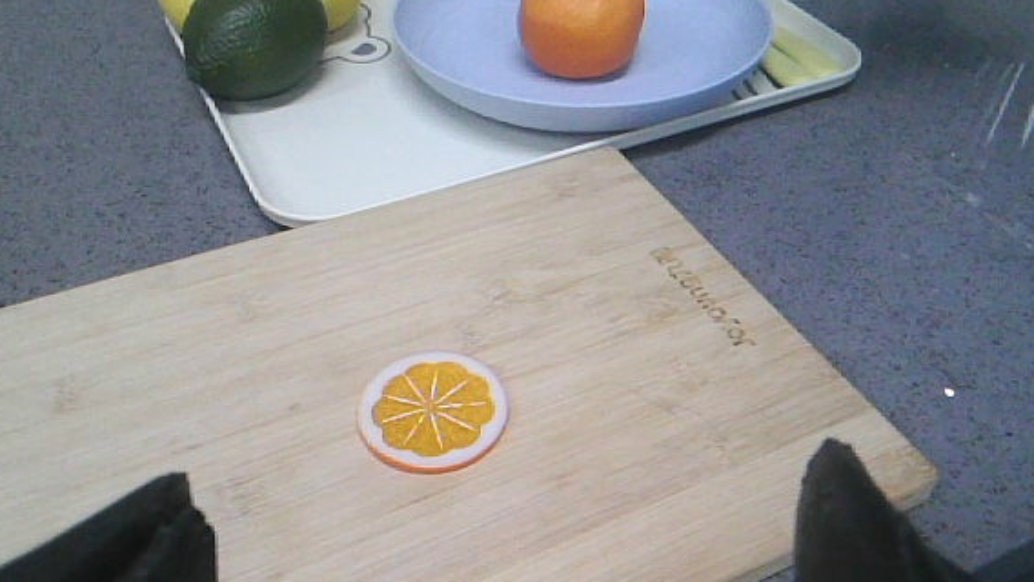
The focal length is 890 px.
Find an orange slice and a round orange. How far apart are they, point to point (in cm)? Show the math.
Orange slice: pixel (430, 413), depth ≈ 34.0 cm
Round orange: pixel (581, 10), depth ≈ 48.7 cm
Offset in the image plane ≈ 21.9 cm
Depth offset = 48.7 - 34.0 = 14.7 cm
Total distance = √(offset in the image plane² + depth offset²) = √(21.9² + 14.7²) = 26.4 cm
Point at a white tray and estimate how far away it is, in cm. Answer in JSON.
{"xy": [366, 137], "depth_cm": 49.7}
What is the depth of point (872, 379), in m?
0.375
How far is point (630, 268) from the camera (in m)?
0.404
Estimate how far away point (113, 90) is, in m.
0.529
